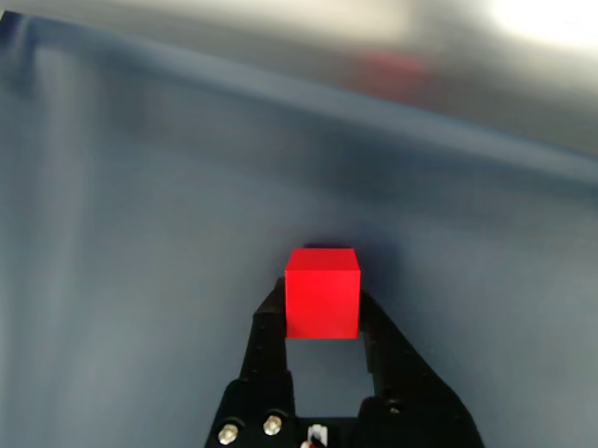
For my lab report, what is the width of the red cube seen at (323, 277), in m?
0.029 m

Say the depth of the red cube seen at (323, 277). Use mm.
114 mm

